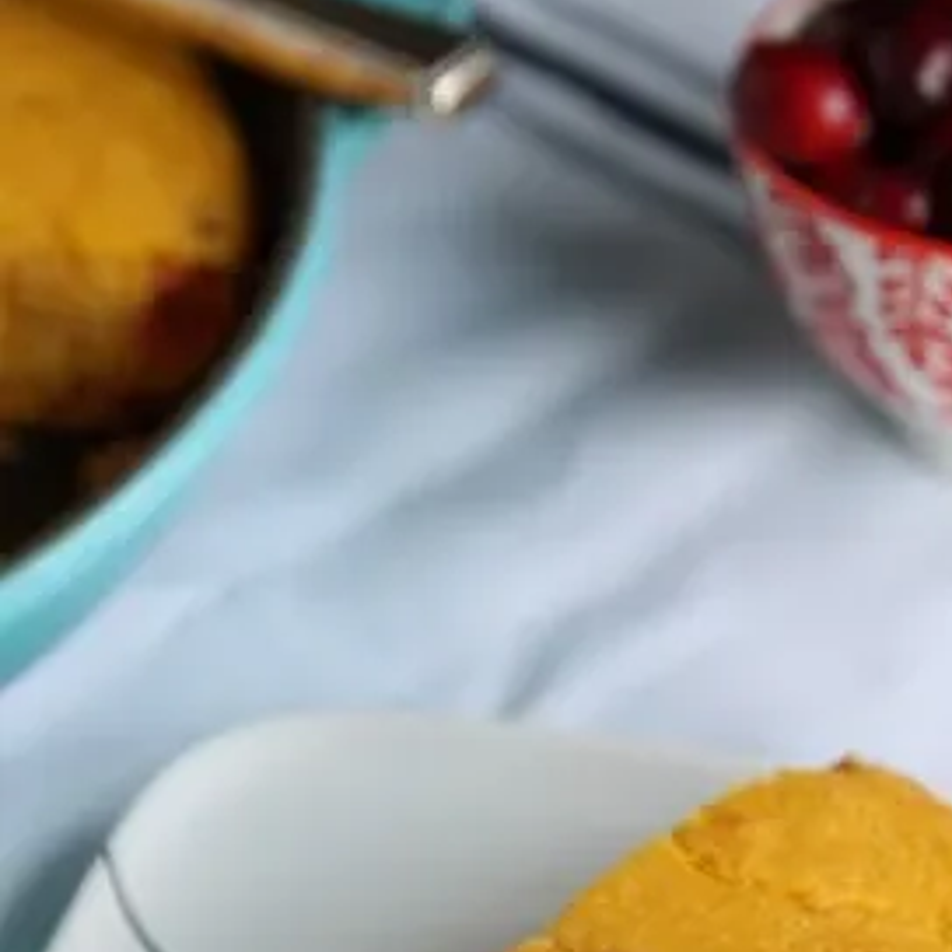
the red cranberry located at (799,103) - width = 0.017 metres
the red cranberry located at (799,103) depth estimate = 0.547 metres
